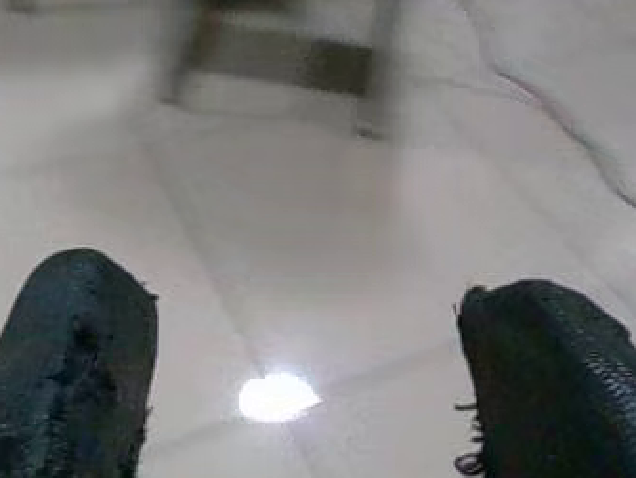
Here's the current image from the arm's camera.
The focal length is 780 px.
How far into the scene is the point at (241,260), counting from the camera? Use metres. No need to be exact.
roughly 1.12 metres
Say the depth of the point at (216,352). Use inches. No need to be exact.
roughly 40 inches
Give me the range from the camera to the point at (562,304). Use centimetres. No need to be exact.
roughly 9 centimetres
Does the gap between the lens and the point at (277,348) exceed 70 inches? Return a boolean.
false
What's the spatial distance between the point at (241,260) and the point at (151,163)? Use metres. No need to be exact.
roughly 0.25 metres
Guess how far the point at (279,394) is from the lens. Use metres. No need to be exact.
roughly 0.98 metres
